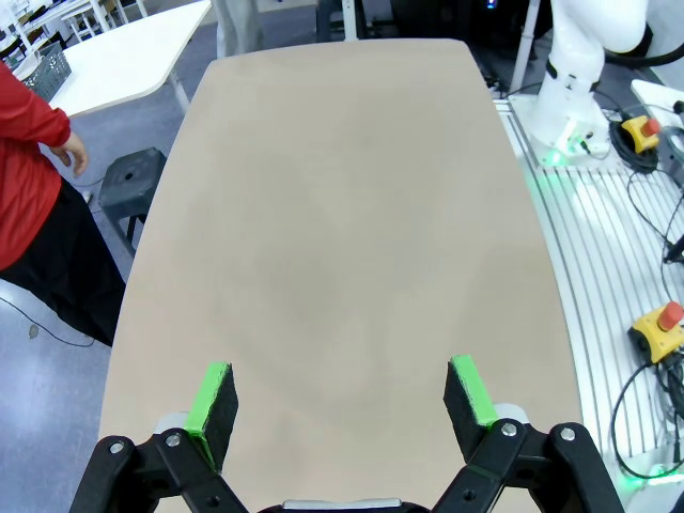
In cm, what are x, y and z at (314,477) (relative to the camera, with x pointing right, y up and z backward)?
(-2.8, -22.8, -37.0)

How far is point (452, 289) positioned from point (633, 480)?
1.463 feet

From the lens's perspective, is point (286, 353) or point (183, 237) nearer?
point (286, 353)

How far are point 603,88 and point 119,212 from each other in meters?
2.91

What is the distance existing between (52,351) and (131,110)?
5.478 ft

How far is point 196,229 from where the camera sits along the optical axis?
0.55 m

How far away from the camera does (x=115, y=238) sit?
1.71 metres

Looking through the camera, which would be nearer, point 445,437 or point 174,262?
point 445,437

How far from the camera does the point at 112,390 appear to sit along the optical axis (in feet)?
1.43

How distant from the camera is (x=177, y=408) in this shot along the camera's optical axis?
0.42 meters

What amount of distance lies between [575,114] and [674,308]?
1.431 feet

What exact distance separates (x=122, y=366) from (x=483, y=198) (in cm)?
55.7

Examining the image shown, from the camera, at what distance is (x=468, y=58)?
0.72 metres

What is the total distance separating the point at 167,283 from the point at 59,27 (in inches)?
159.98

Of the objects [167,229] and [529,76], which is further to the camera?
[529,76]

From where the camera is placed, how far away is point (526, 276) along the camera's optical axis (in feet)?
1.53

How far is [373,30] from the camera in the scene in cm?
231.2

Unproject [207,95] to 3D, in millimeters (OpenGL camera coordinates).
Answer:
(-281, 354, -735)

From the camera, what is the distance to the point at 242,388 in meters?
0.43

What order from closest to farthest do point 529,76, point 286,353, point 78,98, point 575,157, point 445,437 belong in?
1. point 445,437
2. point 286,353
3. point 575,157
4. point 78,98
5. point 529,76

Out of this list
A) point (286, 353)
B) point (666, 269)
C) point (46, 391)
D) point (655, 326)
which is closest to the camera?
point (286, 353)

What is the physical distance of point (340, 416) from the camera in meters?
0.40

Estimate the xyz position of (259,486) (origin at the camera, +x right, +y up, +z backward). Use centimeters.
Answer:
(-8.9, -24.4, -36.8)
